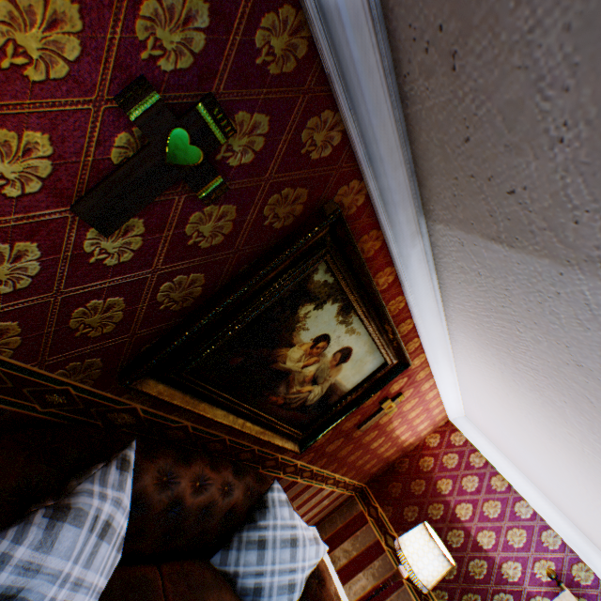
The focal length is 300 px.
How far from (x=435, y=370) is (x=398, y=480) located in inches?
99.7

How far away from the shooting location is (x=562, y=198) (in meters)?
0.96

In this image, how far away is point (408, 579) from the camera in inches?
162

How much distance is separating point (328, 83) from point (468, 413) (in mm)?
4796

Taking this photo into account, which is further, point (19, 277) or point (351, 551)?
point (351, 551)

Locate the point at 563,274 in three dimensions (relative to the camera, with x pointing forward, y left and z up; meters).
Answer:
(1.16, -1.02, 0.10)

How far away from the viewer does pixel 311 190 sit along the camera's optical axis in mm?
1448

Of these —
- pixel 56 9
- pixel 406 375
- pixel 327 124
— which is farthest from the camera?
pixel 406 375

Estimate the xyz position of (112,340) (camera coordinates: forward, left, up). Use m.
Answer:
(1.42, 0.89, -0.19)

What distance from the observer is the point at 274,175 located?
133cm

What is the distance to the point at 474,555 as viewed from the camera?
3.97m

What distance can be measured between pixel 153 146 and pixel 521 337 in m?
2.06

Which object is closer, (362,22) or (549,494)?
(362,22)

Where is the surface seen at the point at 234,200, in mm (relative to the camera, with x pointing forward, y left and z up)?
(1309, 288, 436)

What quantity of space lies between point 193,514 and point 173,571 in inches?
12.2

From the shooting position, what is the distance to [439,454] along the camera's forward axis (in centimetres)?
474

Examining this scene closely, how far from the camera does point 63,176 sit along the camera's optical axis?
1.00 metres

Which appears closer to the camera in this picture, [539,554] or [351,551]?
[539,554]

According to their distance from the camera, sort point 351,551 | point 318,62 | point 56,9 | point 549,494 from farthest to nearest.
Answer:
point 351,551 → point 549,494 → point 318,62 → point 56,9

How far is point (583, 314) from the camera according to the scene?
1.21 meters

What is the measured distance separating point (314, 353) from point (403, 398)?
1801 millimetres

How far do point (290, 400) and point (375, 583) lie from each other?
3.89 meters

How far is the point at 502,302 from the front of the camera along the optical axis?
165 cm
